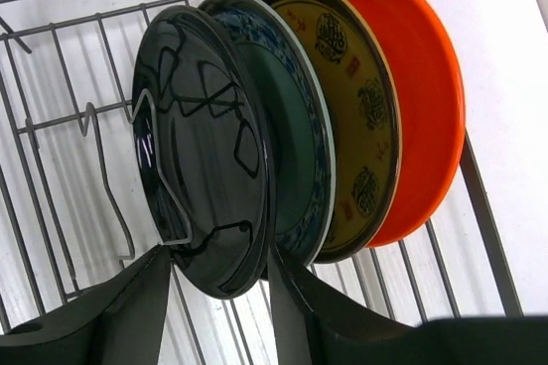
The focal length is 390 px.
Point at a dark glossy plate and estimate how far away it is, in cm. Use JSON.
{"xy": [206, 143], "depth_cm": 18.5}
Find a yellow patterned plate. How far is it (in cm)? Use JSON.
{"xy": [345, 56], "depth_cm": 17.8}
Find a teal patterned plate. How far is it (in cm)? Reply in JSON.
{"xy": [280, 66], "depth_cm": 16.3}
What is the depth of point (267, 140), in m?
0.148
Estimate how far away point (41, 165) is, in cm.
26.9
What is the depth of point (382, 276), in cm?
30.1
